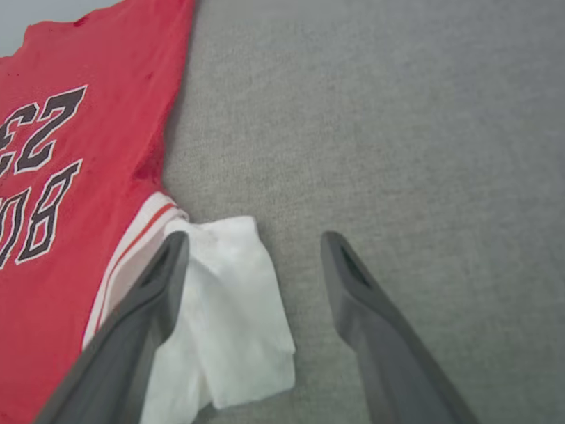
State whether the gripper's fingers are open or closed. The gripper's fingers are open.
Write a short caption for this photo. Red and white garment on a grey surface
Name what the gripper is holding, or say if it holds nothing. Nothing
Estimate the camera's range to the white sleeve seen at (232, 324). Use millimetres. 137 millimeters
